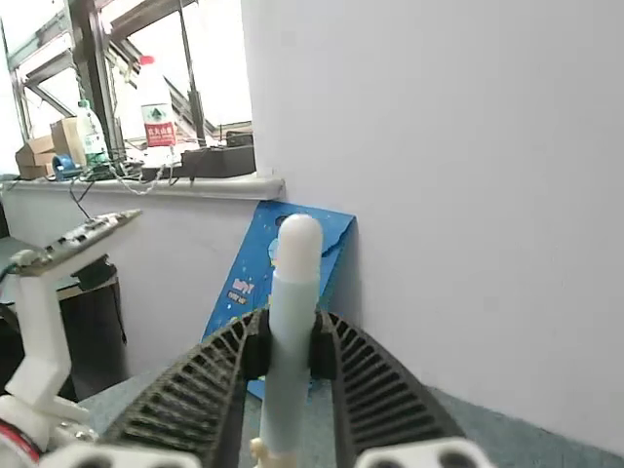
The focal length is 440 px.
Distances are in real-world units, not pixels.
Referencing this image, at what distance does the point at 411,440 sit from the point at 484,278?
438 millimetres

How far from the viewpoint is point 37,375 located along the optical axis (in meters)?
0.137

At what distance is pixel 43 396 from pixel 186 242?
2.587ft

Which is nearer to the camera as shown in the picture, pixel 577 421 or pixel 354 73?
pixel 577 421

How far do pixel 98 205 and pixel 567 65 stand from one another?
1.120m

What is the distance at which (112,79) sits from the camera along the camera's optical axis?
1516 millimetres

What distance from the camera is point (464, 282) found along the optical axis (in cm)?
50.1

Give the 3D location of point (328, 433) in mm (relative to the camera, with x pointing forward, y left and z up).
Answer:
(496, -7, -223)

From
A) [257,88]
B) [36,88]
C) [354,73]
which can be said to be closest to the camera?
[354,73]

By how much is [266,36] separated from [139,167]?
640 mm

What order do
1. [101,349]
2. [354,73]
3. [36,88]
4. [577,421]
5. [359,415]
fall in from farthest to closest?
[36,88] → [101,349] → [354,73] → [577,421] → [359,415]

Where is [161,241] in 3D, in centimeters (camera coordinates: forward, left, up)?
(96.9, 35.2, -1.5)

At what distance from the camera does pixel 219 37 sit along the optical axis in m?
1.023

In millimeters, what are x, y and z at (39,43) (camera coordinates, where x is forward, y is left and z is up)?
(2027, 1304, 884)

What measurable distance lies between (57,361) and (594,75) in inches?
17.36

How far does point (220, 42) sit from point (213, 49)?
0.027m

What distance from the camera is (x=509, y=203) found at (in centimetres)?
45.2

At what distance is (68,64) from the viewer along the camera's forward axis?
188.2 cm

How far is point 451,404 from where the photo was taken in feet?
1.726

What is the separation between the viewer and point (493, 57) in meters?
0.438

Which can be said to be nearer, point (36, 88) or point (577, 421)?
point (577, 421)

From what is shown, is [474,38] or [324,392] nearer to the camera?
[474,38]

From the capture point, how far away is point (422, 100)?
19.59 inches
